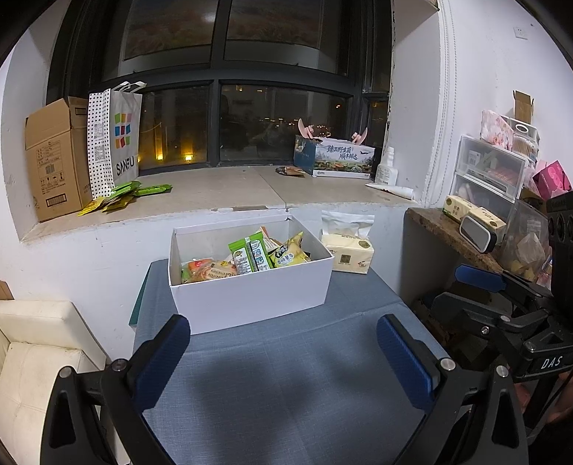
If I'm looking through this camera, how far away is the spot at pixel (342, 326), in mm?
~397 millimetres.
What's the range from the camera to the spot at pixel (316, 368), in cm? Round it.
~31 centimetres.
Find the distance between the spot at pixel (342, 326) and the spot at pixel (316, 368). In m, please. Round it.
~0.11 metres.
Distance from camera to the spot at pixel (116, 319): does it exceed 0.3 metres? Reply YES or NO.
YES.
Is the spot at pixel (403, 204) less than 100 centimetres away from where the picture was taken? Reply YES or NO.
YES.
